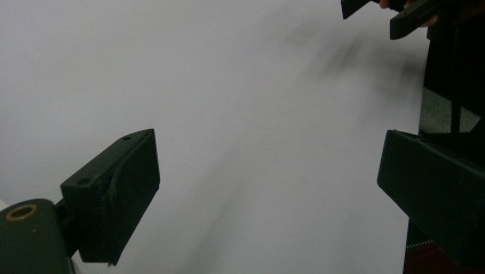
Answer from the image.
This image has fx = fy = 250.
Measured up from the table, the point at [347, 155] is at 0 mm.
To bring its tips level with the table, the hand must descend 85 mm.
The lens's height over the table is 174 mm.
